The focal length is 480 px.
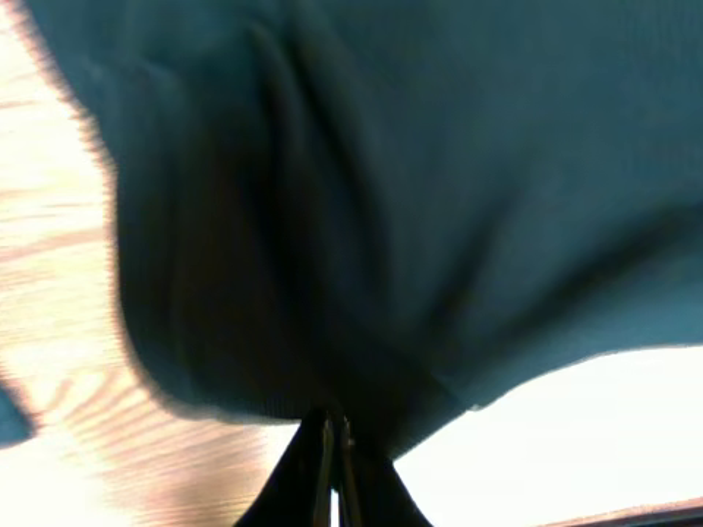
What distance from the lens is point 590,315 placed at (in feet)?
0.86

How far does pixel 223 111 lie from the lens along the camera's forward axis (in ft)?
0.78

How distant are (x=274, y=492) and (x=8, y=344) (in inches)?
11.90

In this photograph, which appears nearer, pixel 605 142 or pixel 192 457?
pixel 605 142

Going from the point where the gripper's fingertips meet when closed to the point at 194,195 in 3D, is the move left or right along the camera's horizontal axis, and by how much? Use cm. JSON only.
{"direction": "left", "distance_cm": 8.0}

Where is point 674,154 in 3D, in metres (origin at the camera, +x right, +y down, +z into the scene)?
(0.164, -0.055, 0.244)

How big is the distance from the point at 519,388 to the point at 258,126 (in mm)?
229

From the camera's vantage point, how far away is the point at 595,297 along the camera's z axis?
0.842 feet

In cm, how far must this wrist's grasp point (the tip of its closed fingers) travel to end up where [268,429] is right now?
24.2

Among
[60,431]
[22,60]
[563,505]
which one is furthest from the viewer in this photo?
[563,505]

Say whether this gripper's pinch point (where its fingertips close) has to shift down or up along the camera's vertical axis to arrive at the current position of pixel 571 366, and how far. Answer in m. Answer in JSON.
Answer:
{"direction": "down", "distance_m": 0.032}

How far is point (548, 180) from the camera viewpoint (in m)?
0.25

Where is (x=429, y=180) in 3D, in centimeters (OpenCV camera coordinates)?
(4.0, -4.3, 24.7)

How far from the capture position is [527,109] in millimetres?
239

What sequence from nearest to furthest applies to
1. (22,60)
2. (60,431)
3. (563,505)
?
(22,60), (60,431), (563,505)

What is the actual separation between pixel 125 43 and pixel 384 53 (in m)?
0.13

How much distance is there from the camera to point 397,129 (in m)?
0.24

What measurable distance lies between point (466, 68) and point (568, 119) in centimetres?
5.9

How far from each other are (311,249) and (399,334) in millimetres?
70

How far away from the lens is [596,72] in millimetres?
235

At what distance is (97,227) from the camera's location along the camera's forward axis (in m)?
0.26

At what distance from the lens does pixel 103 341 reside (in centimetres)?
28.7

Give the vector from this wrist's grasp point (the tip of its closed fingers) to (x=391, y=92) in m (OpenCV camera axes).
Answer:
(0.023, -0.118, 0.140)

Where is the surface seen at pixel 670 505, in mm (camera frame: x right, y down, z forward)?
(238, 182, 359)

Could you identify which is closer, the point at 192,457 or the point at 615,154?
the point at 615,154

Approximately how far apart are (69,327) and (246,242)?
12.6 centimetres

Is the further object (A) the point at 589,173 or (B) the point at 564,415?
(B) the point at 564,415
